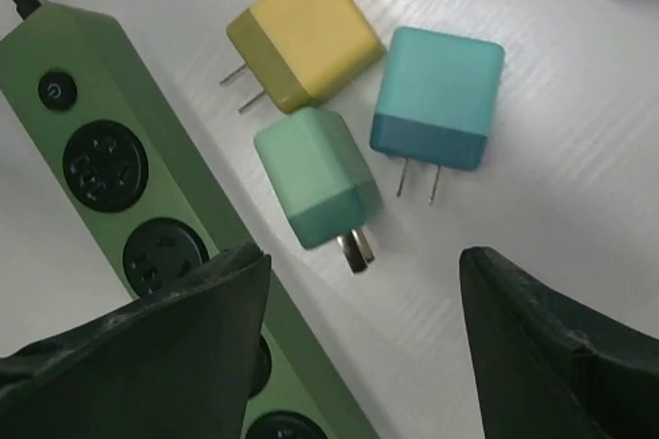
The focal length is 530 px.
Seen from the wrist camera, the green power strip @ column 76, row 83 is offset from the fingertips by 11 centimeters to the left.
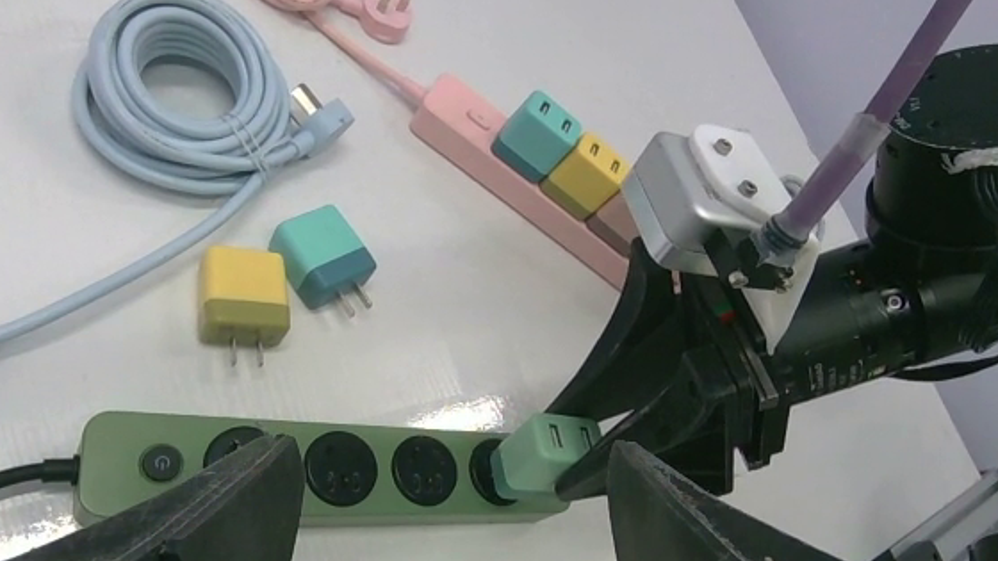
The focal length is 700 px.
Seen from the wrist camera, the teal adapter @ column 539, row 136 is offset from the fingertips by 4 centimeters to the right.
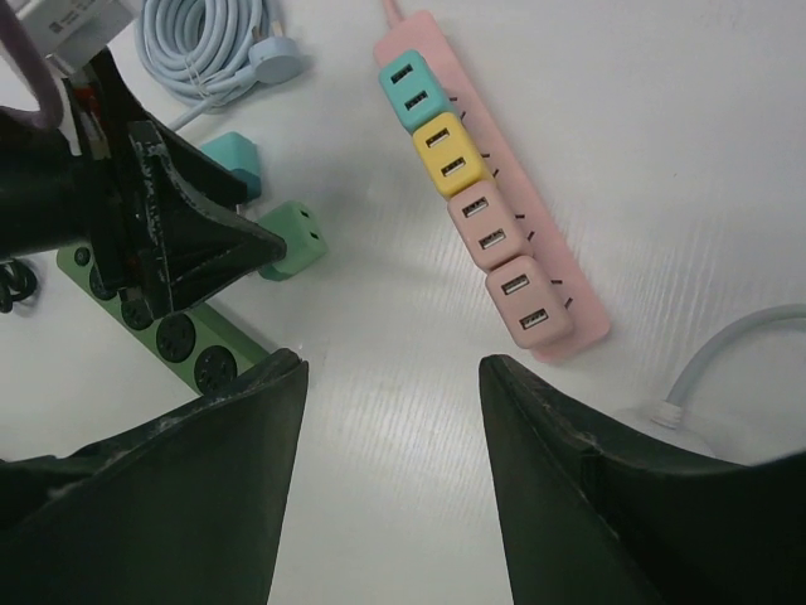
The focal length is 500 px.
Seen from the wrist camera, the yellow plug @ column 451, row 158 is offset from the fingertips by 3 centimeters to the right.
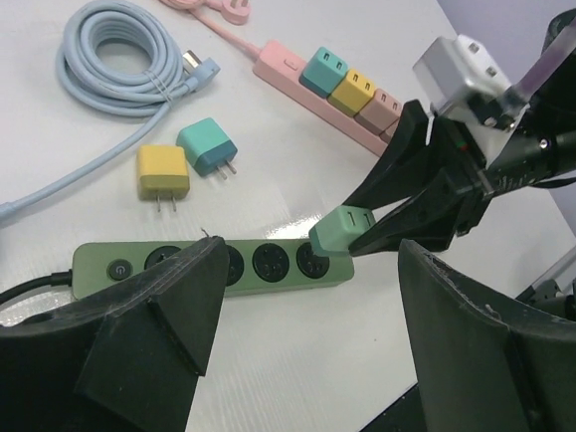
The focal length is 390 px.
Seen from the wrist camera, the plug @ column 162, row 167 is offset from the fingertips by 14 centimeters to the left.
